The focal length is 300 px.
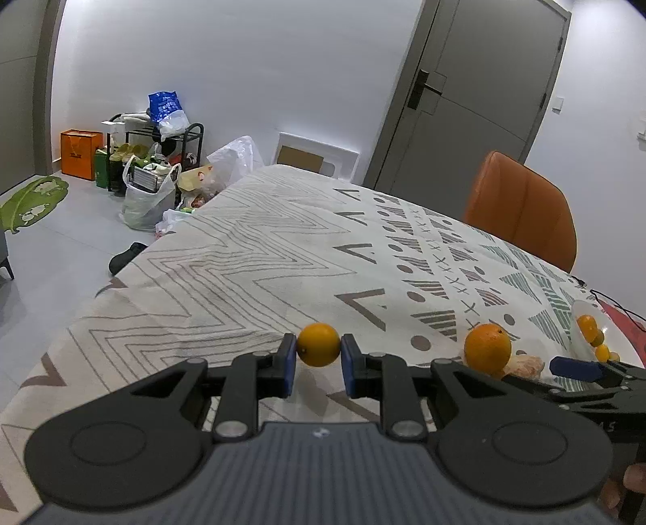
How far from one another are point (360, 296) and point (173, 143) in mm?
1704

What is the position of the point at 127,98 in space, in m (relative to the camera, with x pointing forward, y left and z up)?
(1.433, 1.274, 1.126)

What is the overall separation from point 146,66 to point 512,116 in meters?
2.23

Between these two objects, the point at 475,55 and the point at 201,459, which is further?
the point at 475,55

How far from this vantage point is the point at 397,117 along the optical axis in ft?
4.69

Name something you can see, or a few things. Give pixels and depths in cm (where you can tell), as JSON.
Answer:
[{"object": "dark cable", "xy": [616, 303]}, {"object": "rack", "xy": [200, 129], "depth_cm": 154.1}]

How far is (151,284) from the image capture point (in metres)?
0.19

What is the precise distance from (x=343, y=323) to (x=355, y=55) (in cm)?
157.2

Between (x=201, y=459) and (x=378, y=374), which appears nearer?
(x=201, y=459)

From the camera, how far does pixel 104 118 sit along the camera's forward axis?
1.50 meters

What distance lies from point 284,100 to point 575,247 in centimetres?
151.3

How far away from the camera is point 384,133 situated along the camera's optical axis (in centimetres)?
149.0

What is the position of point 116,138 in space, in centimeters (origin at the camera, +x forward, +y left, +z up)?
(147.1, 131.3, 84.4)

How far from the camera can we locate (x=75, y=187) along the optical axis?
5.042 ft

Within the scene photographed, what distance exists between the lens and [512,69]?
3.767ft

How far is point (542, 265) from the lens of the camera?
18.84 inches

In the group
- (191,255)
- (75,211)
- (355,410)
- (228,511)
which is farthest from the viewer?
(75,211)

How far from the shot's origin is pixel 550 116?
117.6 cm
